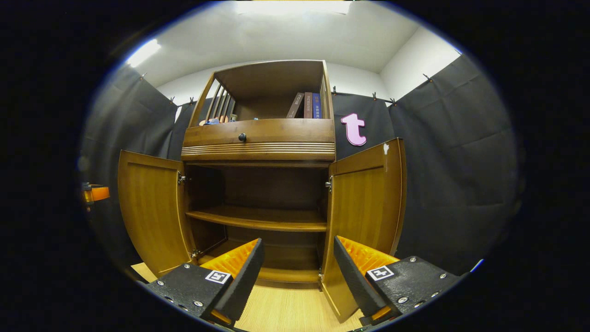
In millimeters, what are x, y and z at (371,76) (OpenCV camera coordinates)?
(1251, -1759, 1754)

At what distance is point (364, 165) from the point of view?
24.3 cm

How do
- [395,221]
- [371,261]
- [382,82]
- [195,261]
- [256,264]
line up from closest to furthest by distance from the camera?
[371,261] < [256,264] < [395,221] < [195,261] < [382,82]

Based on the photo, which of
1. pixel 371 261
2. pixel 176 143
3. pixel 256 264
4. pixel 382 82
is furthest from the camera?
pixel 382 82

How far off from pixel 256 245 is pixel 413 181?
3.807 feet

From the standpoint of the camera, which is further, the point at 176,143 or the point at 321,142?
the point at 176,143

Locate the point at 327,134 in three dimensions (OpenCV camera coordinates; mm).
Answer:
(97, -125, 447)

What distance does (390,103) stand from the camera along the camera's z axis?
112.8 cm

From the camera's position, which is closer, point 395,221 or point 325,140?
point 395,221

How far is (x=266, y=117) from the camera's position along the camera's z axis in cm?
87.2

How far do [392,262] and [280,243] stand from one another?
0.913 m

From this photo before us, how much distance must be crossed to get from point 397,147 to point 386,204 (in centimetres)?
8.7

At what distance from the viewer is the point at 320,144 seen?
1.444 ft

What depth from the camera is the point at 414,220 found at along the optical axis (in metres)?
0.758

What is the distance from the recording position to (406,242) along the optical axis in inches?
29.91

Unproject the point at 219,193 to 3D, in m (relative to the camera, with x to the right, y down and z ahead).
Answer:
(-0.445, 0.158, 0.768)

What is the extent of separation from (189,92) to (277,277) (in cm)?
236.6

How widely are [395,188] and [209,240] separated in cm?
83.5

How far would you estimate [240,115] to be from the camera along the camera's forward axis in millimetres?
883

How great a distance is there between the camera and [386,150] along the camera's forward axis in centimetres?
17.5

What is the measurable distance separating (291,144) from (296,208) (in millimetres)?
489

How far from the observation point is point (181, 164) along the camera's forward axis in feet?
1.457
